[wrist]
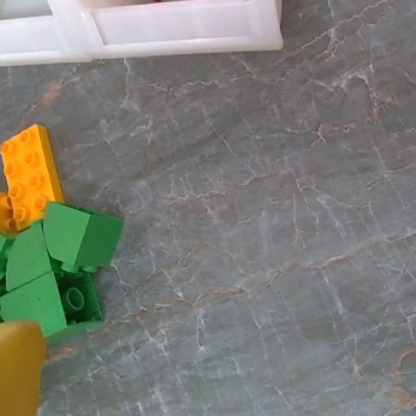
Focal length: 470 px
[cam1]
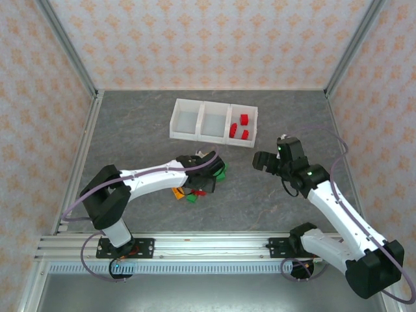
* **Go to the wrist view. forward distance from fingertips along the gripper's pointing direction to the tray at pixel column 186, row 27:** 19.2 cm
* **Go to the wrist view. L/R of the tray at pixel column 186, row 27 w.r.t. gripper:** left
